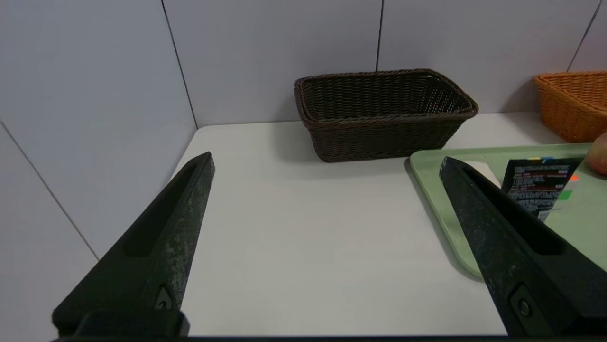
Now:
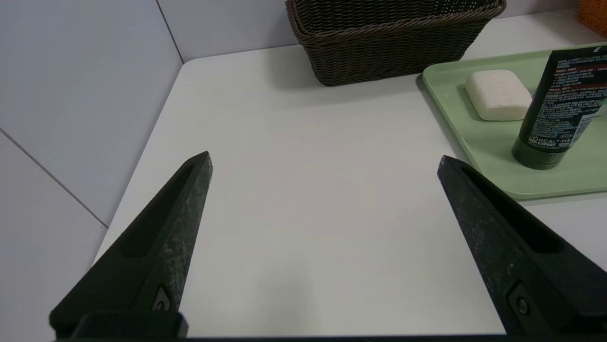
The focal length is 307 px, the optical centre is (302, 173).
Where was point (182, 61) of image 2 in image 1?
[196, 126]
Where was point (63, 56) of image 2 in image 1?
[105, 126]
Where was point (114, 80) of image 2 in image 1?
[140, 144]
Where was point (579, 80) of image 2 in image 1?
[533, 182]
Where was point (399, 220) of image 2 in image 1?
[384, 292]
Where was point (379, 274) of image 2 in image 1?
out of view
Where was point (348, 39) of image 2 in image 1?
[347, 126]
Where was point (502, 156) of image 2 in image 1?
hidden
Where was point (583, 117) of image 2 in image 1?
[540, 212]
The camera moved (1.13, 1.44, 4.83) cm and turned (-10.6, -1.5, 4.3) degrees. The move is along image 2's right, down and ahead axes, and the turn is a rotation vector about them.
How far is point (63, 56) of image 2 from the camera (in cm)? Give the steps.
In image 1: (105, 126)
Lens distortion: small
With the camera's turn undone = (105, 126) rotated by (10.6, 1.5, -4.3) degrees = (103, 82)
Disparity in x = 103 − 63 = 40 px
Pixels from centre = 103 − 302 = -199 px
Depth = (focal length × move right − pixels from centre × move ahead) ÷ disparity = (307 × 1.13 − (-199) × 4.83) ÷ 40 = (346.91 − (-961.17)) ÷ 40 = 1308.08 ÷ 40 = 32.7 cm
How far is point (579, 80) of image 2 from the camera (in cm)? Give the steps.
In image 1: (533, 182)
Lens distortion: small
With the camera's turn undone = (533, 182) rotated by (10.6, 1.5, -4.3) degrees = (548, 106)
Disparity in x = 548 − 579 = -31 px
Pixels from centre = 548 − 302 = 246 px
Depth = (focal length × move right − pixels from centre × move ahead) ÷ disparity = (307 × 1.13 − 246 × 4.83) ÷ (-31) = (346.91 − 1188.18) ÷ (-31) = -841.27 ÷ (-31) = 27.1 cm
